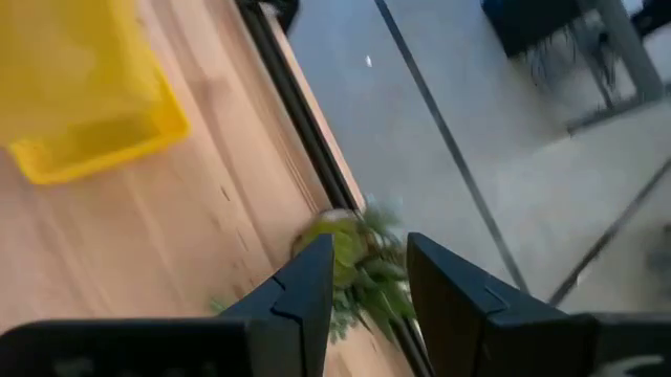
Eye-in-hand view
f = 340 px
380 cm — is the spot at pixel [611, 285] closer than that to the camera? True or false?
True.
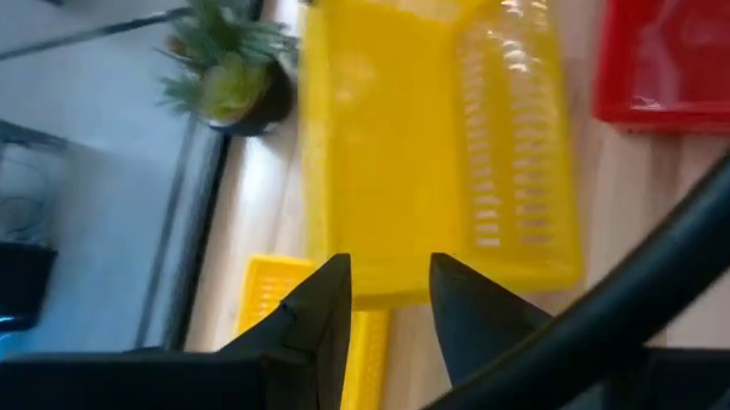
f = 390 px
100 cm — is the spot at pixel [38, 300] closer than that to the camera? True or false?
False.
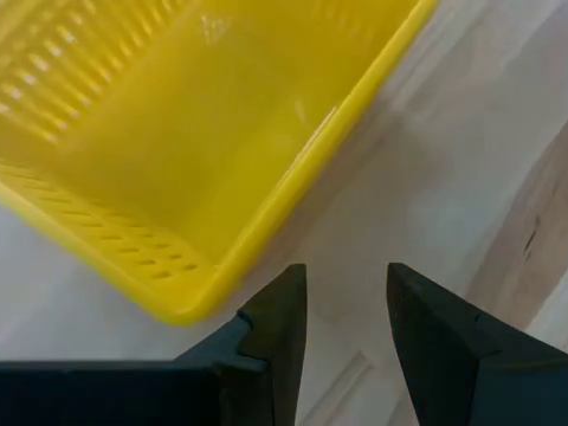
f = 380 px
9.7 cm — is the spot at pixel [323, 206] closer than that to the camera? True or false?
False.
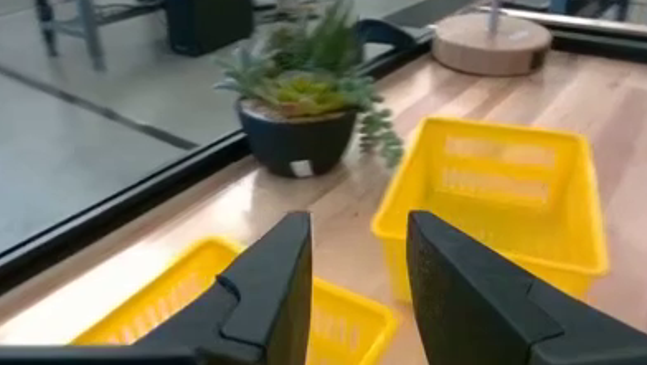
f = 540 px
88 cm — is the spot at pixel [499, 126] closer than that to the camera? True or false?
True.
